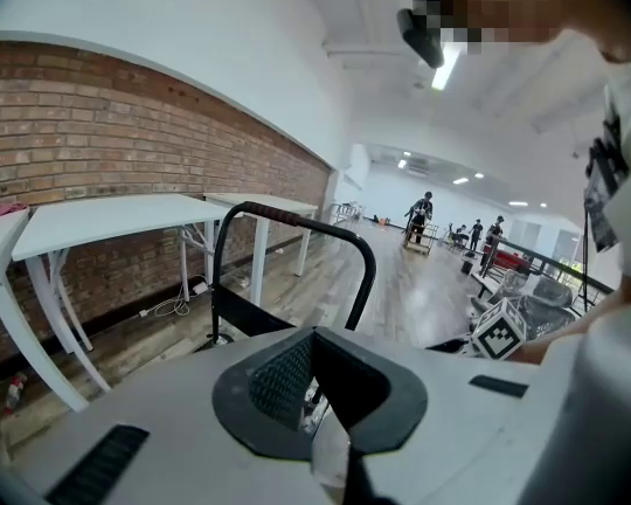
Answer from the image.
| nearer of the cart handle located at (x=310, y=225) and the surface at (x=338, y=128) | the cart handle located at (x=310, y=225) |
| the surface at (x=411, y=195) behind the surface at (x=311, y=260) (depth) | 7.7 ft |
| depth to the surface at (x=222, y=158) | 3.7 ft |
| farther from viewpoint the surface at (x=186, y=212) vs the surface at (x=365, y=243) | the surface at (x=186, y=212) |
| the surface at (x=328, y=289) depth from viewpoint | 5.7 ft |
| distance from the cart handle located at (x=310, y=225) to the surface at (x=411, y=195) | 17.5 ft |
